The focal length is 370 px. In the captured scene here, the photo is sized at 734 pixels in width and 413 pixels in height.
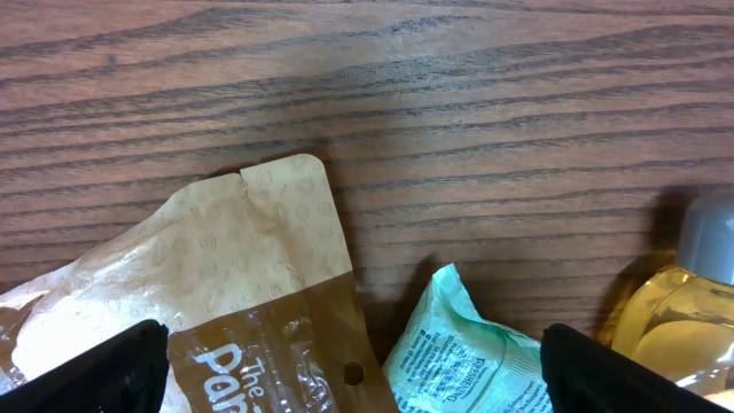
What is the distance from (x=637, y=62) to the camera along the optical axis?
5.25 inches

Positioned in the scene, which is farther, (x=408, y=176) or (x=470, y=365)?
(x=408, y=176)

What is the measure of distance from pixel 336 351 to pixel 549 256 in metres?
0.091

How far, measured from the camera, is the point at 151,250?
11.4cm

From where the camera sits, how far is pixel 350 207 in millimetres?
143

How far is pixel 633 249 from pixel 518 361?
0.072 meters

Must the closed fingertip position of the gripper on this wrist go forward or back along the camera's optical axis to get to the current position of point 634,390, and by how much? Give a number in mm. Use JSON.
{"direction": "back", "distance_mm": 31}

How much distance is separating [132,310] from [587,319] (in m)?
0.169

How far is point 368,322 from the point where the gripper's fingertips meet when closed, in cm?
6.0

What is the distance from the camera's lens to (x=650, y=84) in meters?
0.135

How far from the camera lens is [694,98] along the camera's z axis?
0.136 metres

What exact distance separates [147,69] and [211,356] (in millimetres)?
103

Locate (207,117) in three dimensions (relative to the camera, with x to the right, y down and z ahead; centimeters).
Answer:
(-5.8, -3.2, 13.7)

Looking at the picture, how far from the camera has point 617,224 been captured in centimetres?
14.5

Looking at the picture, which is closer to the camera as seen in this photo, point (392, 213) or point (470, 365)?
point (470, 365)

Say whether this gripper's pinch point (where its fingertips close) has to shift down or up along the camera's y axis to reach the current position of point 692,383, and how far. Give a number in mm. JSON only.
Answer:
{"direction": "down", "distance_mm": 21}

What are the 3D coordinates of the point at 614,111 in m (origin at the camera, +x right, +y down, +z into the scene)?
(0.093, -0.035, 0.137)

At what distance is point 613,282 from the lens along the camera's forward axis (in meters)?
0.150

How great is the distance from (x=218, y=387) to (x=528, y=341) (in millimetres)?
100

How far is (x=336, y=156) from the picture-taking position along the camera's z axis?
14.0 centimetres

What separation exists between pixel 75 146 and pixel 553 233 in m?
0.187

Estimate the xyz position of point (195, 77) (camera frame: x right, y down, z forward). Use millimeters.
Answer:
(-61, -46, 134)

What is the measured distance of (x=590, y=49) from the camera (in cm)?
13.2

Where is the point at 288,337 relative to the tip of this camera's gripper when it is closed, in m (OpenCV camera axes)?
(-0.024, 0.007, 0.023)
